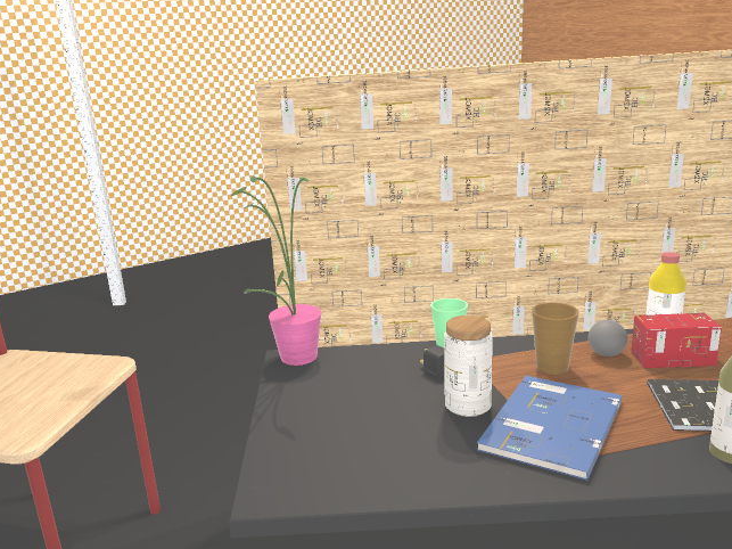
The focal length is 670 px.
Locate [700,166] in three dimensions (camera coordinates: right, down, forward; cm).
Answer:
(78.8, -25.3, 162.1)

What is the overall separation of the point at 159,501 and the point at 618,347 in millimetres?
1324

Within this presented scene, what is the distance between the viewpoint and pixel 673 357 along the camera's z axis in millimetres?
1186

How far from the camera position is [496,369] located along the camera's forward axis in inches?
47.76

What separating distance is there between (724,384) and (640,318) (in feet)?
1.016

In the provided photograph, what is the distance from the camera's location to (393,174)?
159.4cm

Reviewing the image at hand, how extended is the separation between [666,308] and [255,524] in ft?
2.781

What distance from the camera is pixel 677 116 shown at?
1.580 meters

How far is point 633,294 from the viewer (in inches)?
67.78

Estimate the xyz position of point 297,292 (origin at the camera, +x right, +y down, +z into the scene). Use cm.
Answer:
(-17.1, 4.4, 168.0)

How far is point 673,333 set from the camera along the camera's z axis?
3.842 ft

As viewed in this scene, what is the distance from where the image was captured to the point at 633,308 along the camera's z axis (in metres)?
1.734

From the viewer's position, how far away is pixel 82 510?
184.4 cm

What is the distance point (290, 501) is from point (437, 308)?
540 mm

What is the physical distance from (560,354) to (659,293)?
0.251 metres

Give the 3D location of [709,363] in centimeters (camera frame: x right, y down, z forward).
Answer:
(59.5, 15.5, 118.9)

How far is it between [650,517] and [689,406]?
2.735 ft

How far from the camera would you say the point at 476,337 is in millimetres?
1022
